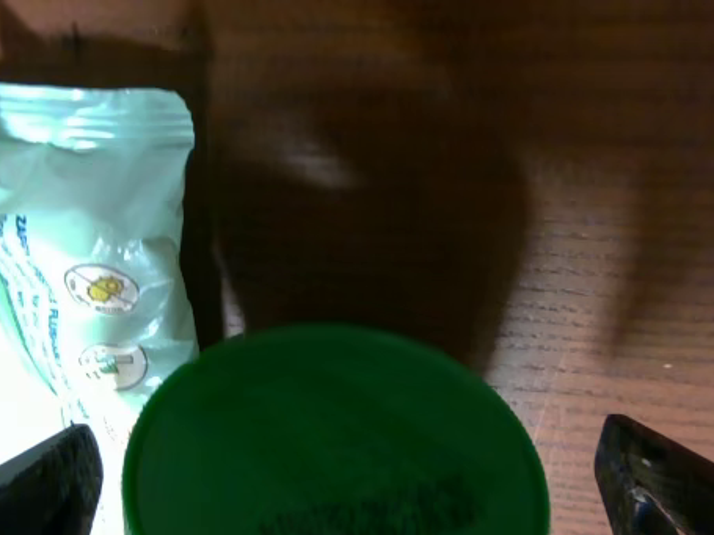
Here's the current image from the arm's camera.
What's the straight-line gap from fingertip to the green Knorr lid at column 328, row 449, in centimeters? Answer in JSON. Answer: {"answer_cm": 1.8}
